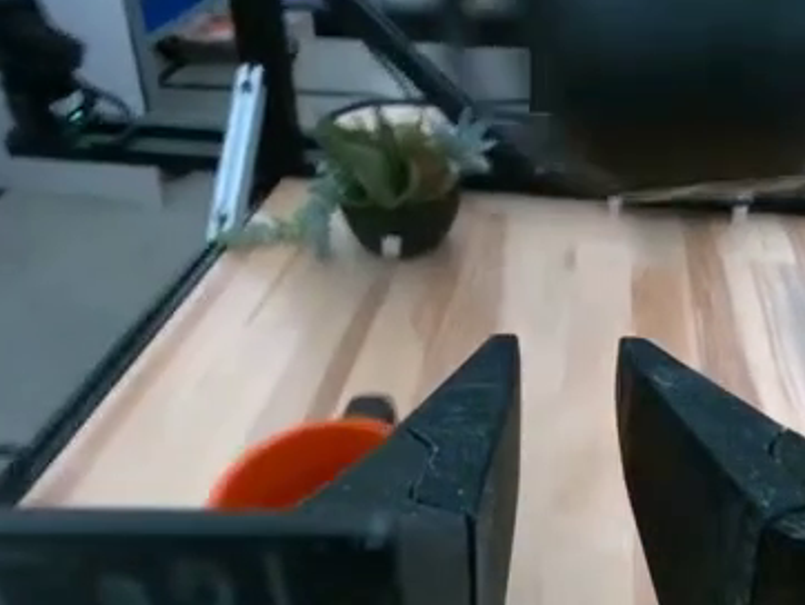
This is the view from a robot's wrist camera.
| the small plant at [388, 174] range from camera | 50.8 cm |
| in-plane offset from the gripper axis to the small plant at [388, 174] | 9.0 cm left, 7.5 cm down |
